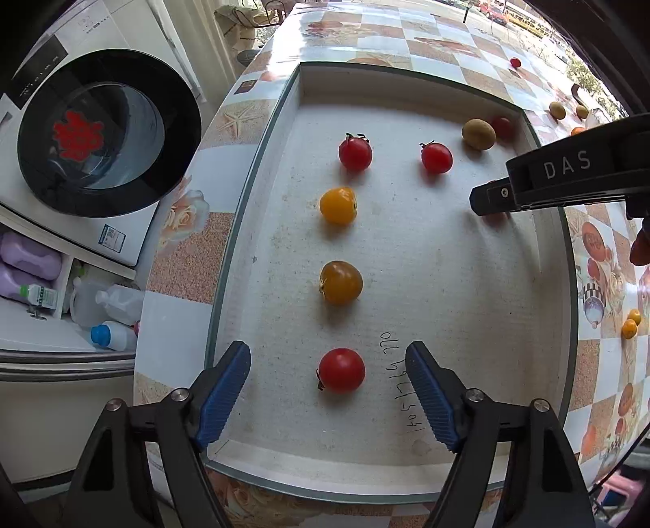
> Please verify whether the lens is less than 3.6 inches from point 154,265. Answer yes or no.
no
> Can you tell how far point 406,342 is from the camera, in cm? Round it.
roughly 13 centimeters
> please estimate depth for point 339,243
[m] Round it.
roughly 0.15 meters
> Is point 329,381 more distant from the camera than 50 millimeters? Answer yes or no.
yes
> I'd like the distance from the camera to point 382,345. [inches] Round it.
roughly 5 inches
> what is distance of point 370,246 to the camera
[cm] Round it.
roughly 14 centimeters
